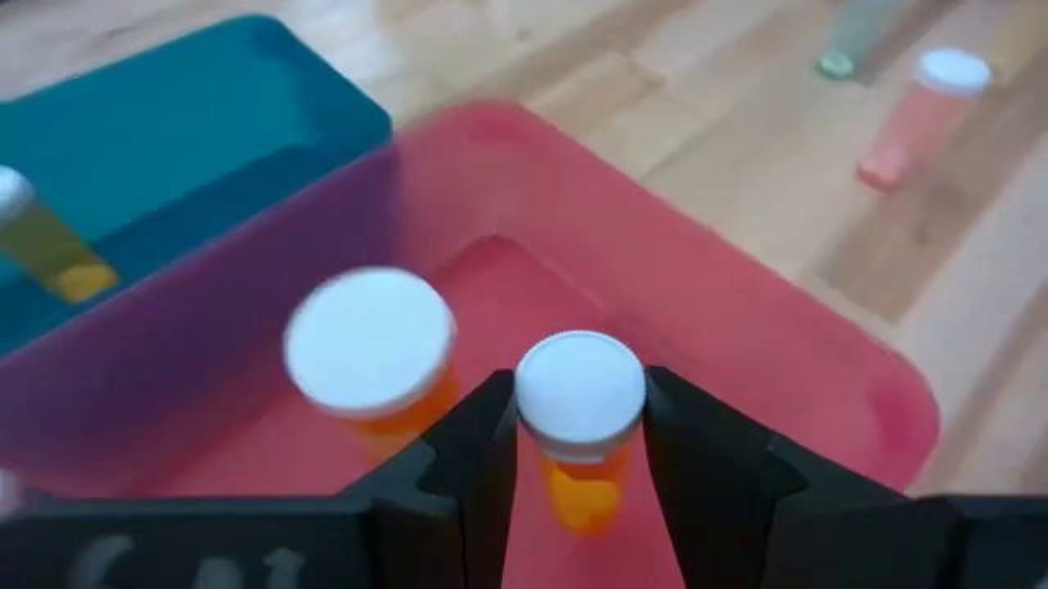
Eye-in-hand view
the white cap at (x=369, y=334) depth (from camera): 14.4 centimeters
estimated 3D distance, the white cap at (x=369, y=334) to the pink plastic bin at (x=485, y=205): 11.5 centimeters
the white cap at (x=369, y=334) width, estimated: 4.4 centimeters
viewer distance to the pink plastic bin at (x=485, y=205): 24.4 centimeters
